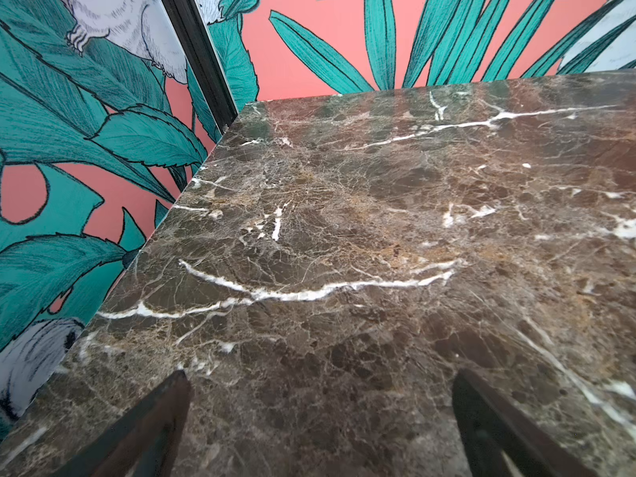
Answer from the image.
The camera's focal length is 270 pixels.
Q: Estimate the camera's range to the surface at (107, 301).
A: Roughly 230mm
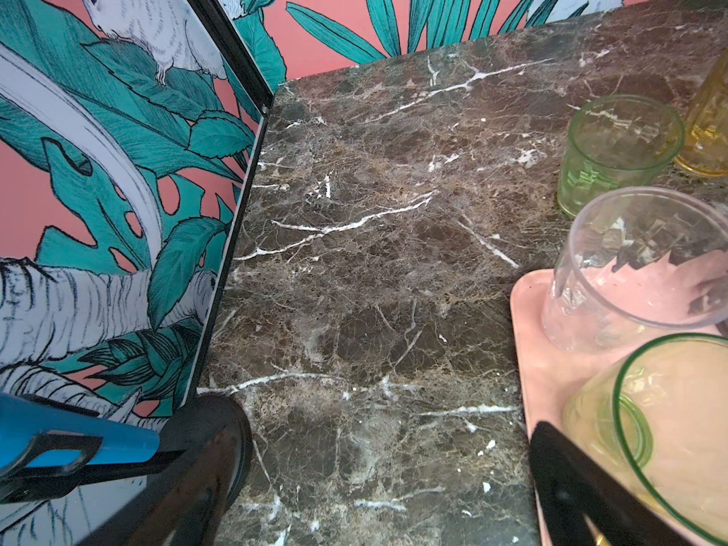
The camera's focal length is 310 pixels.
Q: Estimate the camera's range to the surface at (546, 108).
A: Roughly 390mm
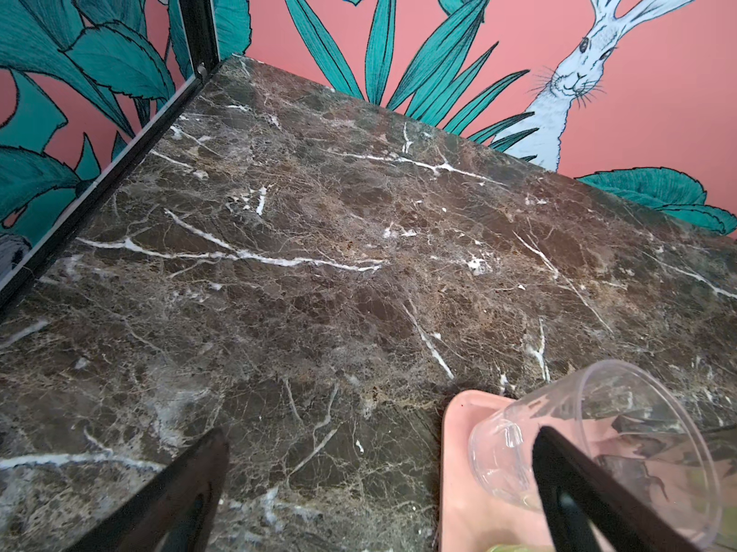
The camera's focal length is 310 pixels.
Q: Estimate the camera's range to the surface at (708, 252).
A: Roughly 530mm
